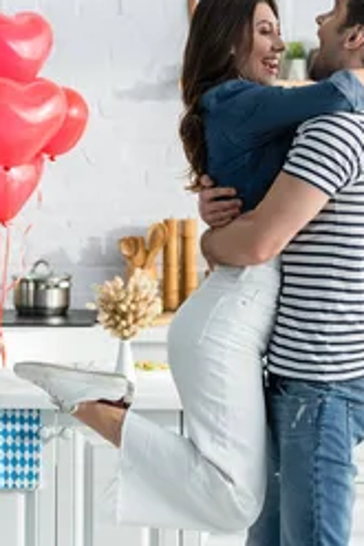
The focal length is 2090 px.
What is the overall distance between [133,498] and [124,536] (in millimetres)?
564

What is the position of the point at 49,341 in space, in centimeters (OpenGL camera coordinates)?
(-31, -16, -491)

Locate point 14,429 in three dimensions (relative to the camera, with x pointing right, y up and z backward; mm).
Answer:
(-360, -336, -4480)

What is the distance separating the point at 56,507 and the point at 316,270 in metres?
0.98

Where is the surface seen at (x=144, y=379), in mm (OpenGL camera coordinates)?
(-86, -242, -4770)

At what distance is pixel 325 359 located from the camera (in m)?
3.86

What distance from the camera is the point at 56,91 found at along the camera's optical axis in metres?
5.08

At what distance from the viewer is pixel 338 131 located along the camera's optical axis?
379 centimetres

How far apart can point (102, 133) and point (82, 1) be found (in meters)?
0.41

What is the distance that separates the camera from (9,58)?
196 inches

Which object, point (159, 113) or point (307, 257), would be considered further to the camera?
point (159, 113)

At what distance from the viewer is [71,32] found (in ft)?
21.0

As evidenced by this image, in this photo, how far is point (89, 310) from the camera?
6379 millimetres

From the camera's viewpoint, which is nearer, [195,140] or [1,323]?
[195,140]

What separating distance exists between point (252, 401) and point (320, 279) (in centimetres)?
27

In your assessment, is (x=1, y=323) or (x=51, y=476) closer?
(x=51, y=476)

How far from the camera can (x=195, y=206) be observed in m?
6.46

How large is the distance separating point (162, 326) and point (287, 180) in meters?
2.26

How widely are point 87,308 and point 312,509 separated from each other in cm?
264

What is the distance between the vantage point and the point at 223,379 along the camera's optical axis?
3895mm

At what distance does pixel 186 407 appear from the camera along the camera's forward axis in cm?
395
